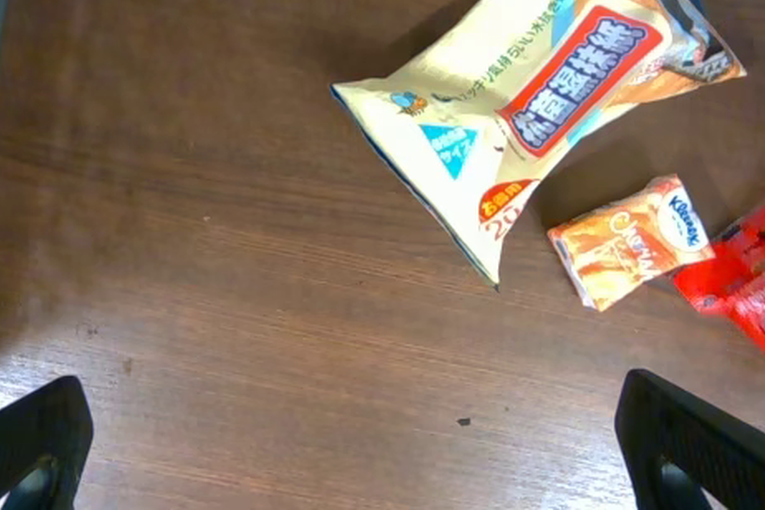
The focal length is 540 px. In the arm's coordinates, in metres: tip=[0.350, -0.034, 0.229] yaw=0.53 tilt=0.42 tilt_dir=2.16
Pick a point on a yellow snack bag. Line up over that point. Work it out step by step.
Yellow snack bag: at (585, 40)
Spot straight below the gripper: (366, 256)
Gap right in the picture ~ 0.114 m
Gap up in the picture ~ 0.120 m
Picture right, in the arm's axes = (cos(yaw), sin(yaw)) = (cos(0.53), sin(0.53)) = (0.863, 0.506)
Picture up, in the arm's axes = (-sin(yaw), cos(yaw)) = (-0.506, 0.863)
Move = gap right * picture right + gap up * picture up = 0.114 * (0.863, 0.506) + 0.120 * (-0.506, 0.863) = (0.038, 0.161) m
Target = tip + move = (0.350, -0.034) + (0.038, 0.161) = (0.388, 0.127) m
Length of the move = sqrt(0.038**2 + 0.161**2) = 0.165 m
Lined up before moving (within 0.02 m)? 0.165 >= 0.02, so no
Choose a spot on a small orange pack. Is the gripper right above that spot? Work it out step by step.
Small orange pack: at (633, 239)
Spot straight below the gripper: (366, 256)
Gap right in the picture ~ 0.149 m
Gap up in the picture ~ 0.015 m
Picture right, in the arm's axes = (cos(yaw), sin(yaw)) = (cos(0.53), sin(0.53)) = (0.863, 0.506)
Picture up, in the arm's axes = (-sin(yaw), cos(yaw)) = (-0.506, 0.863)
Move = gap right * picture right + gap up * picture up = 0.149 * (0.863, 0.506) + 0.015 * (-0.506, 0.863) = (0.121, 0.088) m
Target = tip + move = (0.350, -0.034) + (0.121, 0.088) = (0.471, 0.054) m
Length of the move = sqrt(0.121**2 + 0.088**2) = 0.150 m
Lined up (within 0.02 m)? 0.150 >= 0.02, so no
